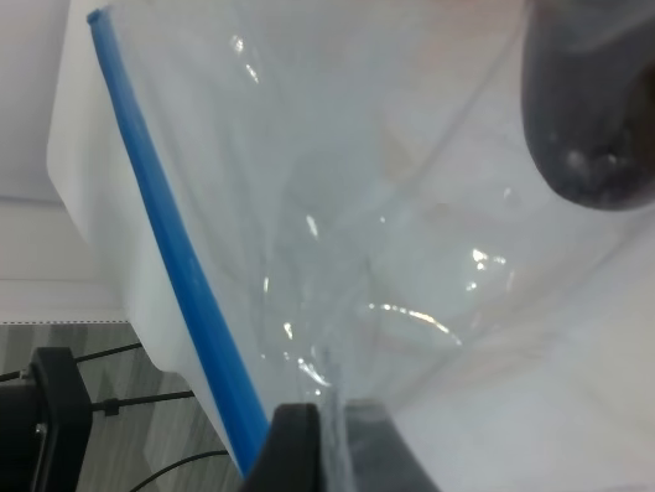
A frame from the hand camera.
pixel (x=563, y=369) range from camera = 10.3 inches.
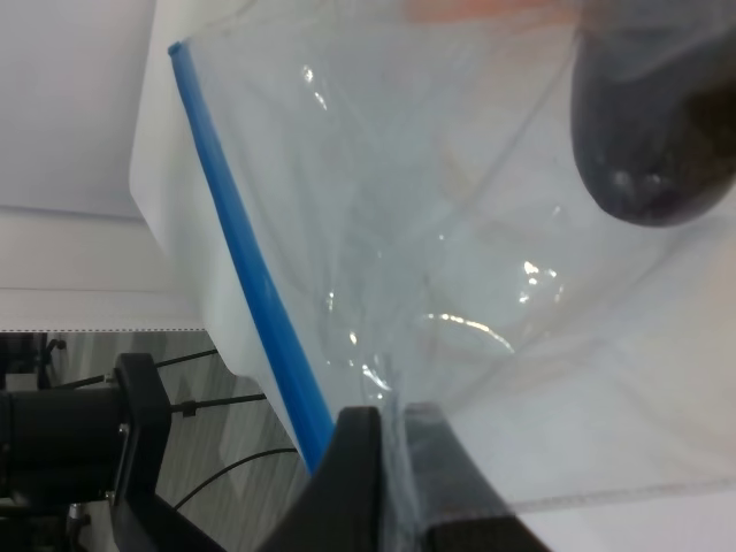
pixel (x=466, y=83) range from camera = 14.0 inches.
